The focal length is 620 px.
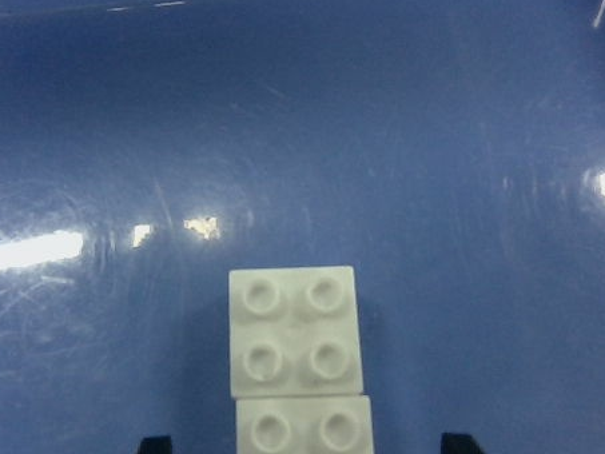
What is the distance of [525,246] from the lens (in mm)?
187

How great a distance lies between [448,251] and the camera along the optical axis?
18.6 centimetres

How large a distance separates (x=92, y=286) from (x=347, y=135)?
0.09 metres

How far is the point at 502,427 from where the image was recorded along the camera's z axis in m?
0.17

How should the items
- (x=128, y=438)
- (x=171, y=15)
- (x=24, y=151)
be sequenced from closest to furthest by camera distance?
(x=128, y=438), (x=24, y=151), (x=171, y=15)

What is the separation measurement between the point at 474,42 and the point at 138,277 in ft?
0.44

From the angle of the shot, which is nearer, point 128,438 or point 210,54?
point 128,438

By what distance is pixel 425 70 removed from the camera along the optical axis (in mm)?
207

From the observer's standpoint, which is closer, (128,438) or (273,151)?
(128,438)

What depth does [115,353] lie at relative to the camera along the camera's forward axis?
170 millimetres

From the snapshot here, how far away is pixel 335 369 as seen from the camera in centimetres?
15.4

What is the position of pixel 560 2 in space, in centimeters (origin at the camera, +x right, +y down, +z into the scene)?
(8.7, -7.6, 21.9)

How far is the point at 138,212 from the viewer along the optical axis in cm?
18.5

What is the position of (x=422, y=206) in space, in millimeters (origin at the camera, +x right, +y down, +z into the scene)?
(36, -6, 191)

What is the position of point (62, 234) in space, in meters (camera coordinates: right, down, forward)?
(-0.072, 0.002, 0.182)

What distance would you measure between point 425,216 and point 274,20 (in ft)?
0.28

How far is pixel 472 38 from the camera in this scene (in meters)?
0.21

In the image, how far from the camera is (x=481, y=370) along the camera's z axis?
0.17 meters

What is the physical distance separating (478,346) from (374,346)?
29 mm

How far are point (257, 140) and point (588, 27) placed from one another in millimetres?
118

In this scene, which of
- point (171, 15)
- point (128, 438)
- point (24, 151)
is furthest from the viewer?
point (171, 15)

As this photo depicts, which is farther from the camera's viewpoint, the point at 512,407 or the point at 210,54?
the point at 210,54

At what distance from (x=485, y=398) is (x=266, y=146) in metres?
0.10
